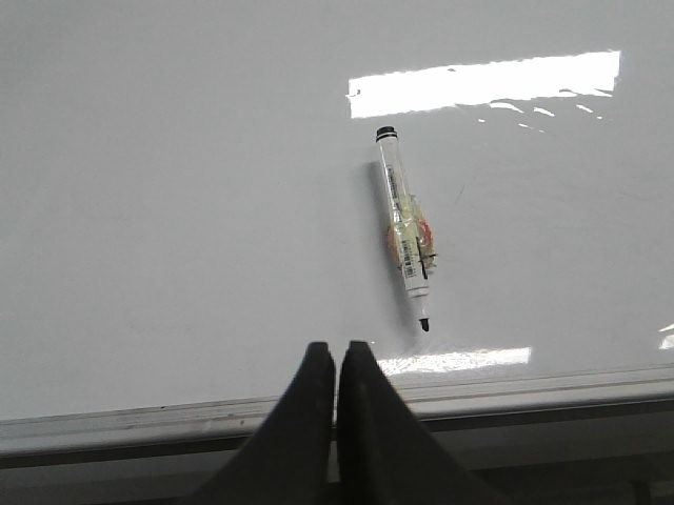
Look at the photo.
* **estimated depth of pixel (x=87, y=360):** 13 inches
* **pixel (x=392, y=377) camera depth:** 13 inches
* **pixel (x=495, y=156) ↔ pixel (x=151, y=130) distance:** 10 inches
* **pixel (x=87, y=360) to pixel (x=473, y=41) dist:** 14 inches
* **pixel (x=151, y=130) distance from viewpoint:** 15 inches
